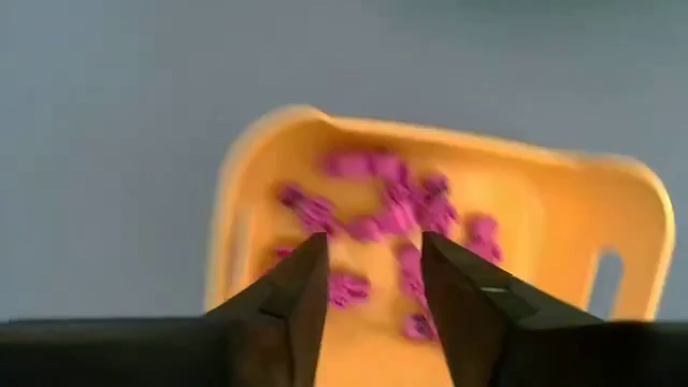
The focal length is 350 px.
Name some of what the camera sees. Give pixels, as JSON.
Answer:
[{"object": "yellow tray", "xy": [258, 161]}]

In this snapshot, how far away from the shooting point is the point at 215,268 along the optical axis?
0.163 metres

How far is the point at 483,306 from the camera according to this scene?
0.223 ft

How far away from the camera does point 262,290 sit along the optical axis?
0.220 ft

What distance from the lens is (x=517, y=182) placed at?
0.163 meters

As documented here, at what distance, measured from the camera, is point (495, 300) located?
0.064 metres

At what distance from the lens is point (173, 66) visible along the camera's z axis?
15.1 centimetres

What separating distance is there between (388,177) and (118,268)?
133 mm

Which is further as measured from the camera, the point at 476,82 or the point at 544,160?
the point at 476,82

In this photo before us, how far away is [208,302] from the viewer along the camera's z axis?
16.8 centimetres

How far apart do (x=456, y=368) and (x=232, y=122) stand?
0.130 m

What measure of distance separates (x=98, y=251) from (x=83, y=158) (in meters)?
0.043

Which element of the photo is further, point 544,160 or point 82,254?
point 82,254

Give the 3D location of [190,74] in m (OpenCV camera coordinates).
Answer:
(-0.068, -0.053, 0.152)

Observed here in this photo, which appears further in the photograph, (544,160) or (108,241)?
(108,241)

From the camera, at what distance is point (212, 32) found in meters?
0.150

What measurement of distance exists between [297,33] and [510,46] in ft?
0.324

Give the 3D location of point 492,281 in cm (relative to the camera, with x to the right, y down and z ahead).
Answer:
(3.1, 1.8, 7.1)
